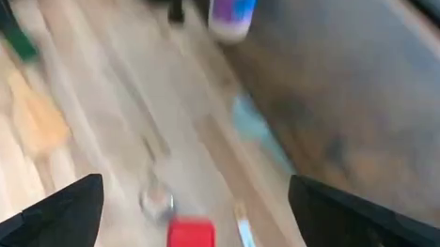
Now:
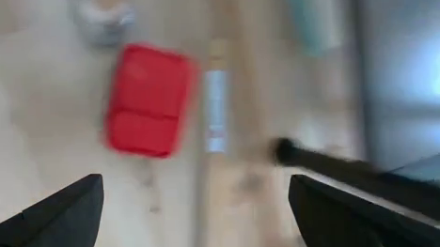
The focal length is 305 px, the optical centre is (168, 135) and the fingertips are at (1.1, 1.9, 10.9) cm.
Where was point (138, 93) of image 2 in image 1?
out of view
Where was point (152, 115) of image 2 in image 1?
out of view
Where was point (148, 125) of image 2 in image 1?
out of view
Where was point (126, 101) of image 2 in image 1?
out of view
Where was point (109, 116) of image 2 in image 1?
out of view
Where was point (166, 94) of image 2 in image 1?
[202, 244]
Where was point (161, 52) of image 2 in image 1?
[194, 218]
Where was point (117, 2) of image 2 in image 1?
[164, 195]
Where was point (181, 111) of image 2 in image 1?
out of view
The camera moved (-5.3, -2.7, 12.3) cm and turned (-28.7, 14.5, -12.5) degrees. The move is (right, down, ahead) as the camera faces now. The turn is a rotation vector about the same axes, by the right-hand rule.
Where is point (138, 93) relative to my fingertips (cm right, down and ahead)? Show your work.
In image 1: out of view, so can't triangulate
Depth ≈ 18.2 cm
Right of the camera = (x - centre x) · depth / focal length = (138 - 168) · 18.2 / 305 = -1.8 cm
Down from the camera = (y - centre y) · depth / focal length = (93 - 135) · 18.2 / 305 = -2.5 cm
Offset = (right, down, depth) - fingertips = (-1.8, -2.5, 18.2) - (1.1, 1.9, 10.9) = (-2.9, -4.4, 7.3) cm
Between the fingers? no
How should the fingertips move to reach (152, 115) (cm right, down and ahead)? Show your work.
In image 1: out of view, so can't triangulate
Depth ≈ 18.6 cm
Right of the camera = (x - centre x) · depth / focal length = (152 - 168) · 18.6 / 305 = -1.0 cm
Down from the camera = (y - centre y) · depth / focal length = (115 - 135) · 18.6 / 305 = -1.2 cm
Offset = (right, down, depth) - fingertips = (-1.0, -1.2, 18.6) - (1.1, 1.9, 10.9) = (-2.1, -3.1, 7.7) cm
Between the fingers? no
